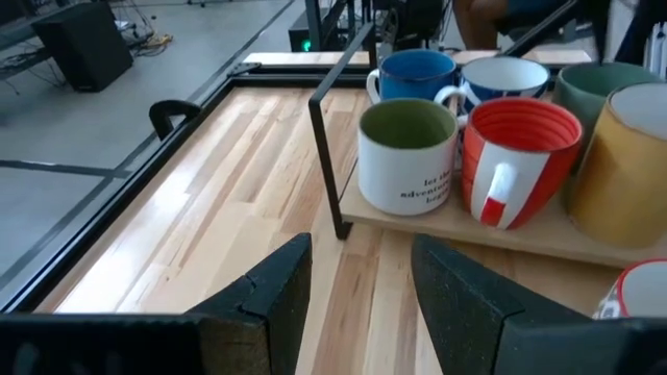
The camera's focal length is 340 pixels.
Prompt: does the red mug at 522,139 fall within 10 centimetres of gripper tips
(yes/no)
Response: No.

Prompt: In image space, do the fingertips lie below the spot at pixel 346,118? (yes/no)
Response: Yes.

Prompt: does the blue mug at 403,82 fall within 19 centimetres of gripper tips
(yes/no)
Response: No.

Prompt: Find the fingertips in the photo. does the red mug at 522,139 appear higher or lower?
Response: Higher.

